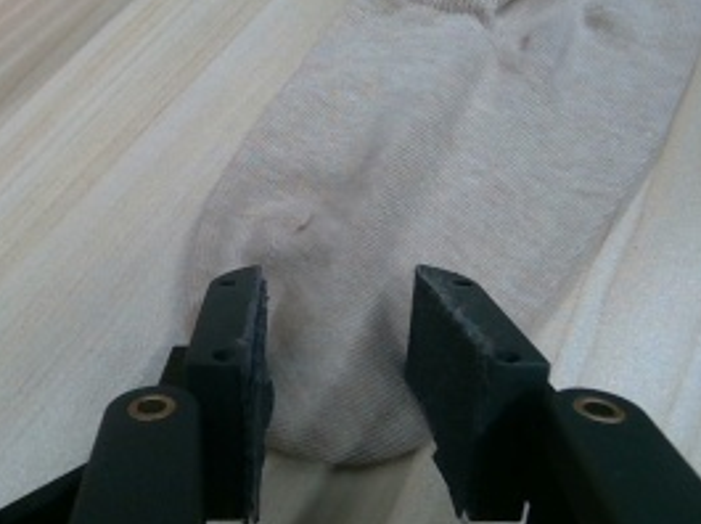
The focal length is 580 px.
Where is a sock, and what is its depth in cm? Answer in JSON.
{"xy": [443, 202], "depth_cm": 13.1}
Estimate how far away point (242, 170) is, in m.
0.134
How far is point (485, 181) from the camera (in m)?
0.134
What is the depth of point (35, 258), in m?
0.125
